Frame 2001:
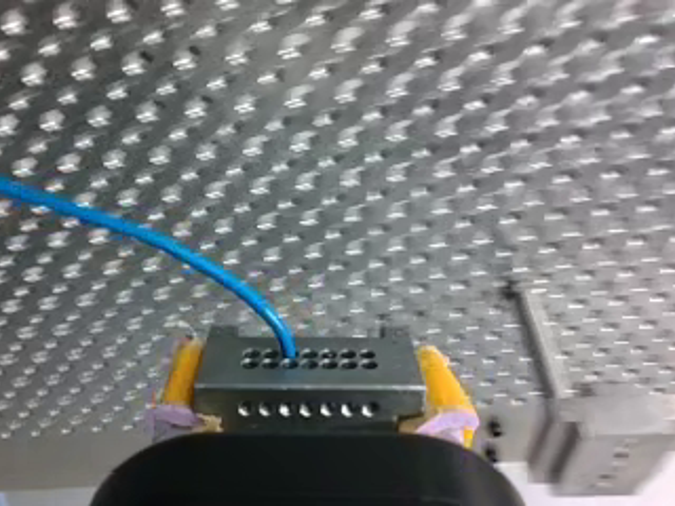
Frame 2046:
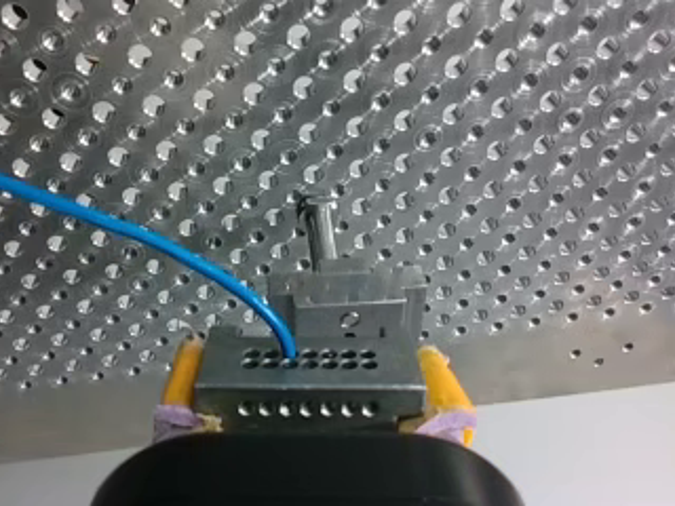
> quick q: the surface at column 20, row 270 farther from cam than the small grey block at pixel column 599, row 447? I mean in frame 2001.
yes
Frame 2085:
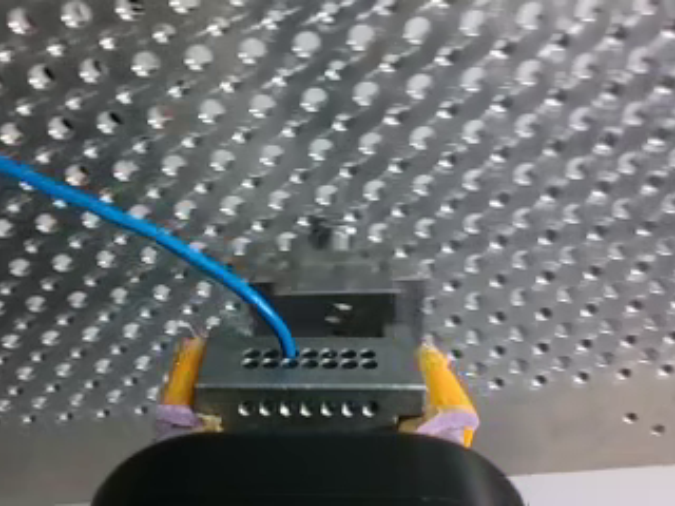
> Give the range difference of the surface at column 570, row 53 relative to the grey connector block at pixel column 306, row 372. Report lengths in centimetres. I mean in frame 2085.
12.3 centimeters
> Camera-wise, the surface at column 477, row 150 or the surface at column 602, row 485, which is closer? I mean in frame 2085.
the surface at column 477, row 150
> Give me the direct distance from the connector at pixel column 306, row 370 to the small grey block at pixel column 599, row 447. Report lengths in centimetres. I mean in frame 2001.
14.4 centimeters
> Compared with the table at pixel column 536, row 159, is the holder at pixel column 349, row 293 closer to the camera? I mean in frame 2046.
yes
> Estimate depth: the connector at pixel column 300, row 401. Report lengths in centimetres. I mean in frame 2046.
11.2 centimeters
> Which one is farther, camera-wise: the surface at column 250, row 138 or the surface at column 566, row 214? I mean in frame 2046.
the surface at column 566, row 214
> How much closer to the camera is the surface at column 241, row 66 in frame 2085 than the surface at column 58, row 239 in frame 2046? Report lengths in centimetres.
5.1 centimeters
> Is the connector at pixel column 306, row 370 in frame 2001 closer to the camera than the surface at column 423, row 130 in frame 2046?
yes
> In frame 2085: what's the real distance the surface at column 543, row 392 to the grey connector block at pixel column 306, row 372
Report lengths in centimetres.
23.5 centimeters
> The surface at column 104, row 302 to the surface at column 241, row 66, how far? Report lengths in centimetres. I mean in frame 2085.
12.7 centimeters
